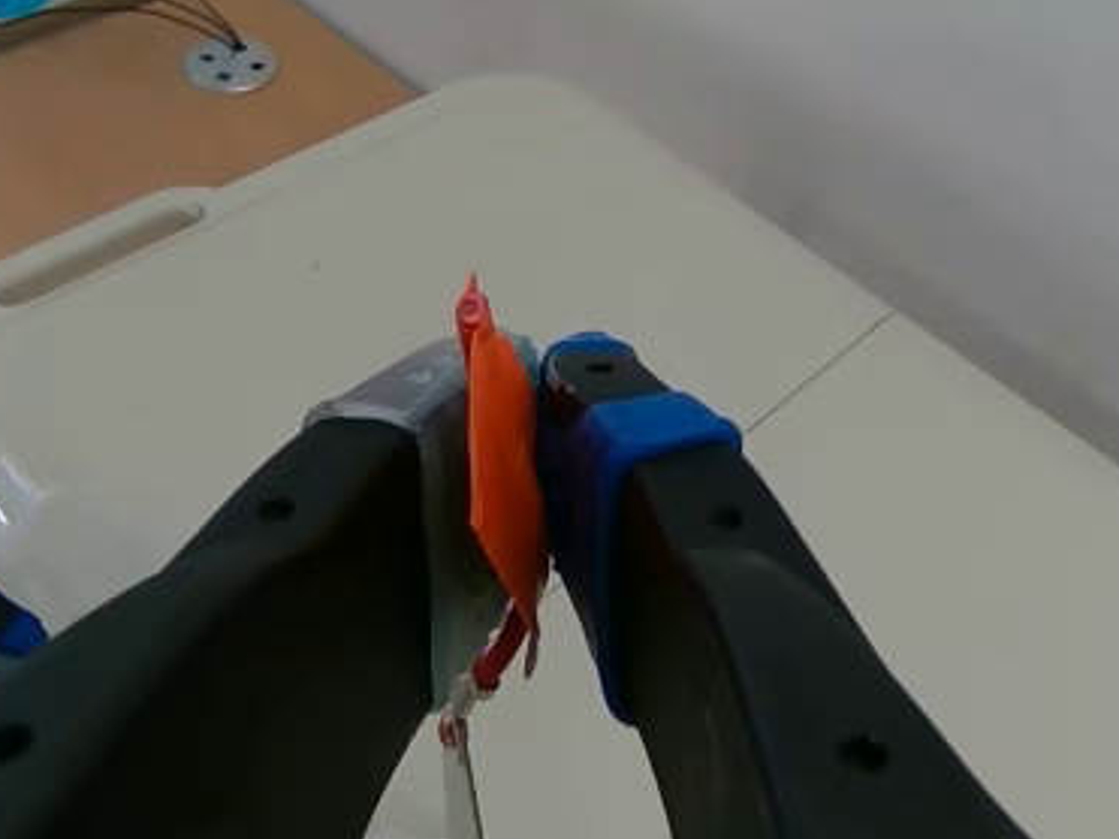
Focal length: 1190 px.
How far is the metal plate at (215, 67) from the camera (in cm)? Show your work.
Actual size ≈ 7.3 cm
Opposite edges: (185, 66), (275, 66)
Size in the image = 275 - 185 = 90 px
Distance = focal length · actual size / size in the image = 1190 · 7.3 / 90 = 96.5 cm
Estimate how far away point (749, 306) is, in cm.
58.5
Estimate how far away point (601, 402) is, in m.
0.108
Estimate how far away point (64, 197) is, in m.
0.868
